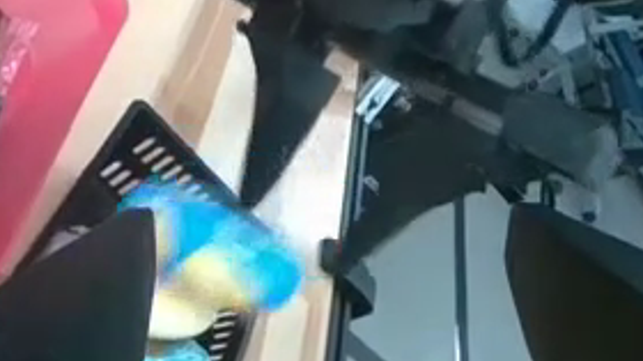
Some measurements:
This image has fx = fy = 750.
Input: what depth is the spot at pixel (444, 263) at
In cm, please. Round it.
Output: approx. 274cm
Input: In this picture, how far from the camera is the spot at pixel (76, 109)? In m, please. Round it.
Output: approx. 0.31m
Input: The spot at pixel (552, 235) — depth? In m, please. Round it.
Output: approx. 0.10m
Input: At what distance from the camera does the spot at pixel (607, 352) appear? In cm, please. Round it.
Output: approx. 9cm
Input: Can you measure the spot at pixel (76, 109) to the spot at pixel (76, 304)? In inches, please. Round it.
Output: approx. 10in
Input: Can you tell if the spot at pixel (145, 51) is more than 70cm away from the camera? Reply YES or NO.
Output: NO
